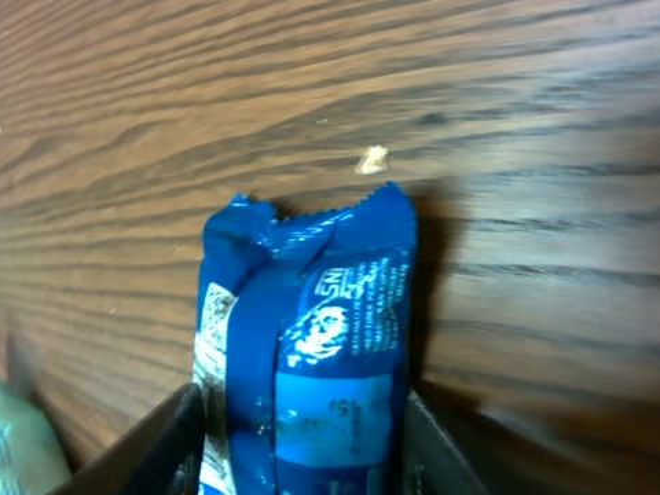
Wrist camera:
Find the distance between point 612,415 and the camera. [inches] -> Approximately 3.1 inches.
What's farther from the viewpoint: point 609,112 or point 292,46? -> Point 292,46.
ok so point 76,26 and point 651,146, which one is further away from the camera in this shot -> Point 76,26.
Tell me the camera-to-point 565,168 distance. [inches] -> Approximately 3.2 inches.
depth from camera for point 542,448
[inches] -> Approximately 3.4 inches.
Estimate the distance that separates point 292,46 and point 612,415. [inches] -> Approximately 4.0 inches.
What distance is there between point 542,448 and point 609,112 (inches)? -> Approximately 2.4 inches.
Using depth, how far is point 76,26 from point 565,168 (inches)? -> Approximately 7.0 inches.
